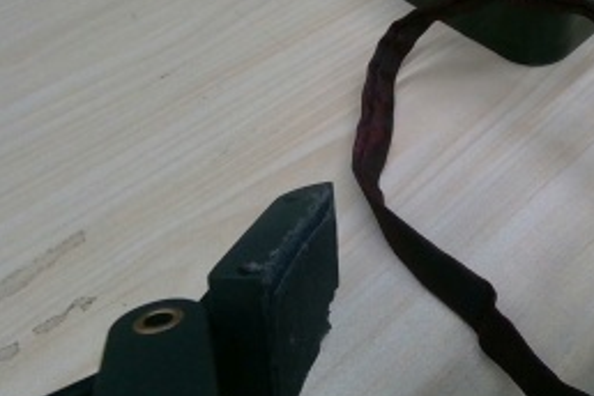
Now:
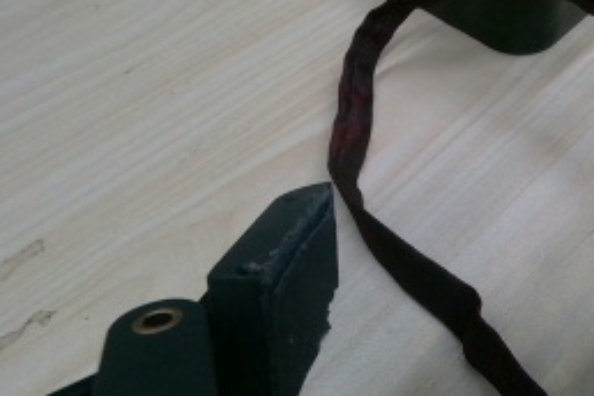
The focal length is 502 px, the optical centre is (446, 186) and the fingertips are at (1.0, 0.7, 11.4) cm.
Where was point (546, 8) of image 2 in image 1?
[560, 21]
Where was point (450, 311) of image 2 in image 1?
[466, 304]
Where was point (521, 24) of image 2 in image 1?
[536, 36]
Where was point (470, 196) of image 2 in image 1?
[486, 198]
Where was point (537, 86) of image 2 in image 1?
[551, 95]
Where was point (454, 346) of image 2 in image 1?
[470, 337]
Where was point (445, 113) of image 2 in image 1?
[462, 120]
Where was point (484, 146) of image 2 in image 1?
[499, 151]
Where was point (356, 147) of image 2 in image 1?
[377, 149]
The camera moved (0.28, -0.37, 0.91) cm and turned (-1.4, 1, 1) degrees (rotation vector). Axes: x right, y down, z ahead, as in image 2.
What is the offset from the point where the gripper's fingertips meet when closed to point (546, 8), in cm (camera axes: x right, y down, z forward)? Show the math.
Same point in image 1: (560, 21)
Lens distortion: small
Corrected for the turn = (560, 21) rotated by (1.4, -1, -1) degrees = (549, 6)
Disparity in x = 549 - 546 = 3 px, too small to triangulate
Depth by eye ≈ 18.0 cm
Right of the camera = (x - centre x) * depth / focal length = (546 - 446) * 18.0 / 502 = 3.6 cm
Down from the camera = (y - centre y) * depth / focal length = (8 - 186) * 18.0 / 502 = -6.4 cm
Offset = (right, down, depth) - fingertips = (3.6, -6.4, 18.0) - (1.0, 0.7, 11.4) = (2.6, -7.1, 6.6) cm
If I closed now, would that point be between the fingertips? no
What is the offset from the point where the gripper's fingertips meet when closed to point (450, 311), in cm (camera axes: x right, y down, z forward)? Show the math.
Same point in image 1: (466, 304)
Lens distortion: small
Corrected for the turn = (466, 304) rotated by (1.4, -1, -1) degrees = (459, 291)
Disparity in y = 291 - 311 = -20 px
Pixels from centre = 291 - 186 = 105 px
Depth = (focal length * move down - pixels from centre * move ahead) / disparity = (502 * (-0.37) - 105 * 0.91) / (-20) = (-185.74 - 95.55) / (-20) = -281.29 / (-20) = 14.1 cm
Right of the camera = (x - centre x) * depth / focal length = (450 - 446) * 14.1 / 502 = 0.1 cm
Down from the camera = (y - centre y) * depth / focal length = (311 - 186) * 14.1 / 502 = 3.5 cm
Offset = (right, down, depth) - fingertips = (0.1, 3.5, 14.1) - (1.0, 0.7, 11.4) = (-0.9, 2.8, 2.7) cm
If I closed now, would that point be between the fingertips? no
